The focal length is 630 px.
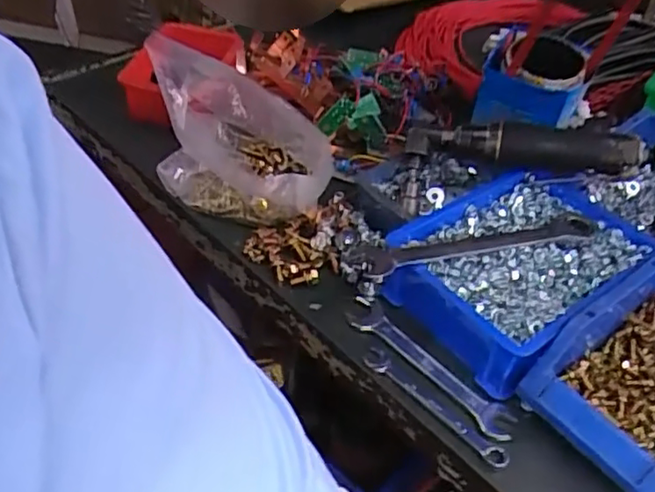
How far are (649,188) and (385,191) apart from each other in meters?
0.262

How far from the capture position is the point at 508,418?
0.466m

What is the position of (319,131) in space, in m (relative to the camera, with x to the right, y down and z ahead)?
(-0.008, -0.116, 0.641)

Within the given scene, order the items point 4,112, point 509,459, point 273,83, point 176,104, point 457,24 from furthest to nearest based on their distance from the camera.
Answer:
point 457,24 → point 273,83 → point 176,104 → point 509,459 → point 4,112

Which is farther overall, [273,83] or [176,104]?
[273,83]

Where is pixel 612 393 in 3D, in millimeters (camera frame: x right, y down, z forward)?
(210, 109, 468)

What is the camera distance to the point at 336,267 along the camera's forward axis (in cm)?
55.7

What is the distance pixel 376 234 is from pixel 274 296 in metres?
0.114

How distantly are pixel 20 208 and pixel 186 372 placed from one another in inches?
2.87

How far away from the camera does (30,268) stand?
0.498 ft

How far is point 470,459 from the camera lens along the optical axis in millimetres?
443

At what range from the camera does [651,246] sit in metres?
0.526

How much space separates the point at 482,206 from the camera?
1.861ft

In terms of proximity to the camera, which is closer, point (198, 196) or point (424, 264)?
point (424, 264)

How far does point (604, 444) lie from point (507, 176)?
0.248m

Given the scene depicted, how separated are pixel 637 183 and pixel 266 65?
0.418 metres

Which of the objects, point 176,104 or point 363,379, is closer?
point 363,379

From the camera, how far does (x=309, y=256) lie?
56.5cm

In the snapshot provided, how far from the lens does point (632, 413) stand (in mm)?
457

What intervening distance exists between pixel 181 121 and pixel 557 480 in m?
0.417

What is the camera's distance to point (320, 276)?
557mm

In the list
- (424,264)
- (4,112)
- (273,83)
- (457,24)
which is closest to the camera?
(4,112)

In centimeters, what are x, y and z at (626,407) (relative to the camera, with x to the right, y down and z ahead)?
(21.8, 11.7, 46.2)
